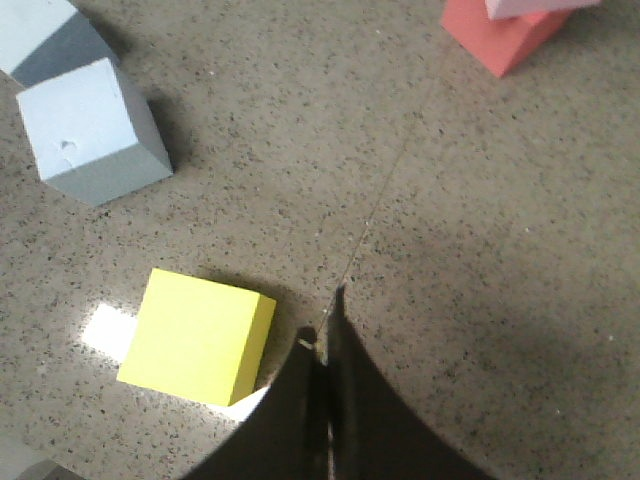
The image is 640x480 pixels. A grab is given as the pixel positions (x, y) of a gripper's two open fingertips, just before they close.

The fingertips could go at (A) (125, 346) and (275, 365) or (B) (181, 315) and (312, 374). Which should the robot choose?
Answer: A

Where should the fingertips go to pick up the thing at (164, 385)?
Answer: [[195, 413], [210, 262]]

